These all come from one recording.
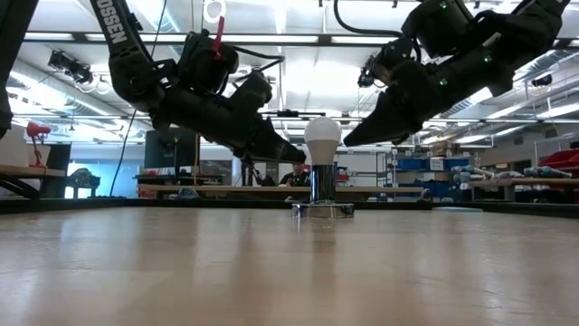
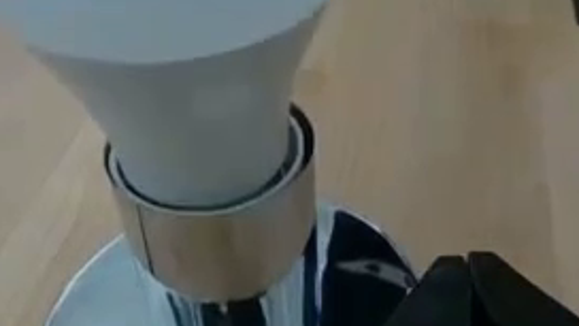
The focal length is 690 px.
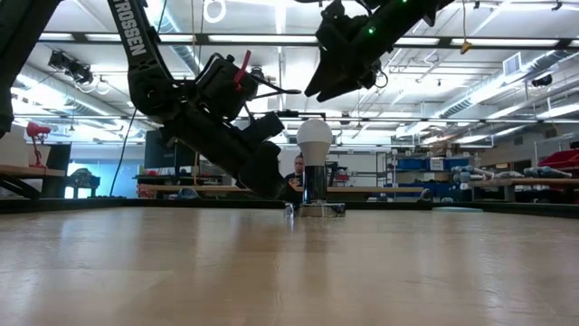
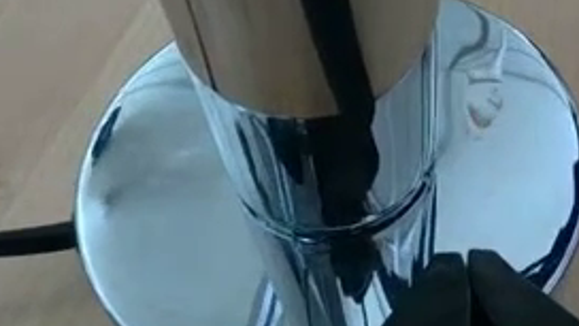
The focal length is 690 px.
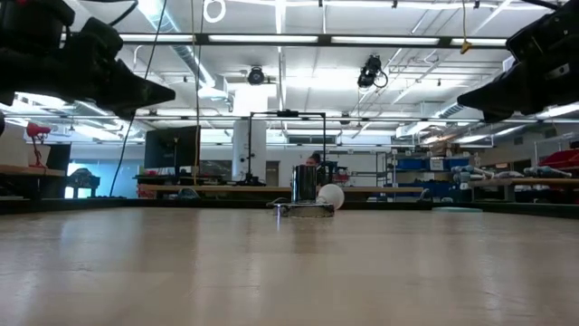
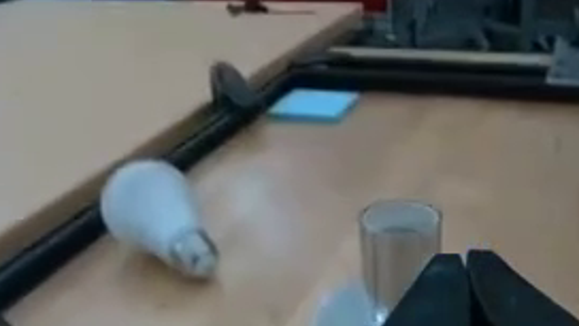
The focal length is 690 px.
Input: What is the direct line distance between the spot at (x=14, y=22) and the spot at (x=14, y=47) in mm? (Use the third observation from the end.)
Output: Roughly 12 mm
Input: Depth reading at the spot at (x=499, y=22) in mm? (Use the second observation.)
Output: Roughly 310 mm
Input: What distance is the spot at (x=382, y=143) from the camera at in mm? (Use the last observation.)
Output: Roughly 604 mm
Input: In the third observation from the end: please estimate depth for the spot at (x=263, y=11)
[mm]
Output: Roughly 83 mm
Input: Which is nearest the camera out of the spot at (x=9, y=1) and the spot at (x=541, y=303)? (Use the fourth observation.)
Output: The spot at (x=541, y=303)
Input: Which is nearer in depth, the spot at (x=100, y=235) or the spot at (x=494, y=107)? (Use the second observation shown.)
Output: The spot at (x=100, y=235)
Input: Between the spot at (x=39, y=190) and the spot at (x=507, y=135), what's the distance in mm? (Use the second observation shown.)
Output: Roughly 166 mm
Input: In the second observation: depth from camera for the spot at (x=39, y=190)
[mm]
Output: Roughly 244 mm
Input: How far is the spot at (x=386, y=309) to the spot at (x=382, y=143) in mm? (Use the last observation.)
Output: Roughly 285 mm
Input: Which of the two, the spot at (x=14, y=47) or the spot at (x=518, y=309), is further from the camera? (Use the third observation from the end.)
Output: The spot at (x=14, y=47)
